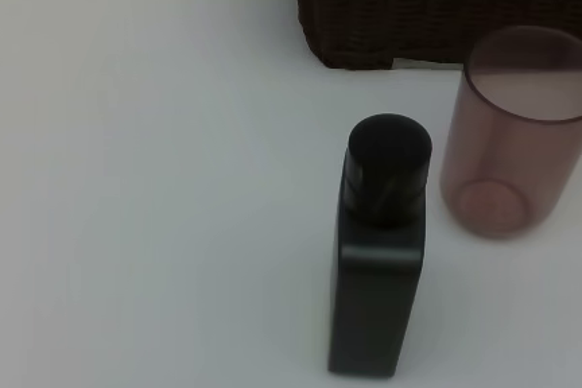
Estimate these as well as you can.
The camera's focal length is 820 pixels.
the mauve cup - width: 61 millimetres
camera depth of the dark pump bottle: 313 millimetres
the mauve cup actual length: 107 millimetres
